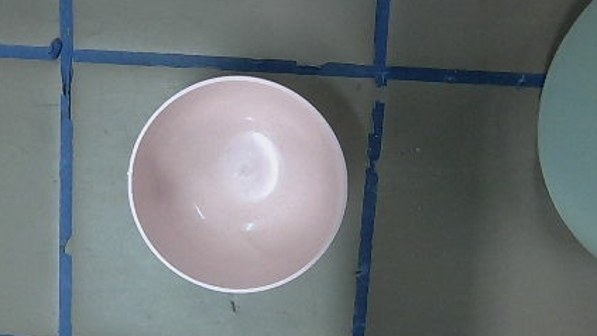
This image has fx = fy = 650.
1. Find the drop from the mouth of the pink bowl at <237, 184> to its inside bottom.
Approx. 6.2 centimetres
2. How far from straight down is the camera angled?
Approx. 10°
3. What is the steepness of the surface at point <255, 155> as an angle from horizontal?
Approx. 1°
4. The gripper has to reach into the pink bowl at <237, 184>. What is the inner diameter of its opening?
Approx. 14.0 centimetres
